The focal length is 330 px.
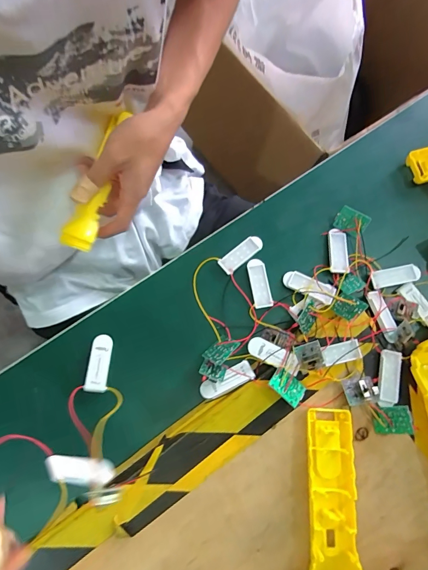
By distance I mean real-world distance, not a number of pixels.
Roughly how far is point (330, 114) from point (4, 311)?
45.90 inches

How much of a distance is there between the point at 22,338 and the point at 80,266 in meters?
0.851

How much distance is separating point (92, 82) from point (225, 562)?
0.457 meters

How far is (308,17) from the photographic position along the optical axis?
2.822 ft

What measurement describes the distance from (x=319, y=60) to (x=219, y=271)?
0.830 metres

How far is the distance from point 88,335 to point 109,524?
17.8cm

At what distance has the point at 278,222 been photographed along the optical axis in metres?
0.413

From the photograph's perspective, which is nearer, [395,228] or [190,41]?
[190,41]

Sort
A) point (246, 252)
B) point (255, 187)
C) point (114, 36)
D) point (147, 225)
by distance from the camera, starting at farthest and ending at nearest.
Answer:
point (255, 187), point (147, 225), point (246, 252), point (114, 36)

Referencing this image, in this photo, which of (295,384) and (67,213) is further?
(67,213)

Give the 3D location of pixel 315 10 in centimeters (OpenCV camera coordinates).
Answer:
(26.0, -70.3, 84.3)

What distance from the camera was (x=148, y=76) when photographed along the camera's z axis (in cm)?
33.7

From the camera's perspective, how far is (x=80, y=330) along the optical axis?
35.9 cm

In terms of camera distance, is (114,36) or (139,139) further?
(139,139)

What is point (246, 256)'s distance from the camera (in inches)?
15.29

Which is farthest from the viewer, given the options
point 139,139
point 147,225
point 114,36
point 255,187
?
point 255,187

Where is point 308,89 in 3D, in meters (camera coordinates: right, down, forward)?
(0.194, -0.398, 0.672)

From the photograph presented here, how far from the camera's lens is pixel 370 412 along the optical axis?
33.7cm

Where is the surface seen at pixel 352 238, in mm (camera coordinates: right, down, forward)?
(165, -55, 391)

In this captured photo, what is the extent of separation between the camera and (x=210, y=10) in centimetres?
37.2

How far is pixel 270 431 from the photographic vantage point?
332 millimetres

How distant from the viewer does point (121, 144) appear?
33.3 cm

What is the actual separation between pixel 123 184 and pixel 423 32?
102.0 centimetres
